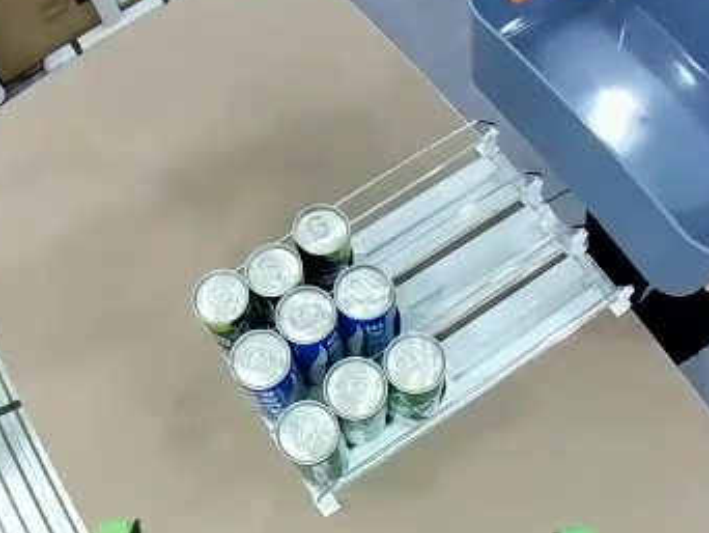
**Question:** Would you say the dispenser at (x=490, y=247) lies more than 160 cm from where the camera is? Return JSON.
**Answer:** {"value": false}

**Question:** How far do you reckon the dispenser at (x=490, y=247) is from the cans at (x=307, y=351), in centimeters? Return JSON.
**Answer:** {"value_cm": 25.8}

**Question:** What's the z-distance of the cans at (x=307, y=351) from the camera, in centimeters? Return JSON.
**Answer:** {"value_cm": 62.7}

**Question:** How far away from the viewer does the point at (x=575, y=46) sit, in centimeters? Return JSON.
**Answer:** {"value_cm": 61.2}

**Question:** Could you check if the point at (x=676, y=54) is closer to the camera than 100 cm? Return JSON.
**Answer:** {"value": true}

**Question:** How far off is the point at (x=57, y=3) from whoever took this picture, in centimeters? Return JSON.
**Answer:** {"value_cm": 190.5}

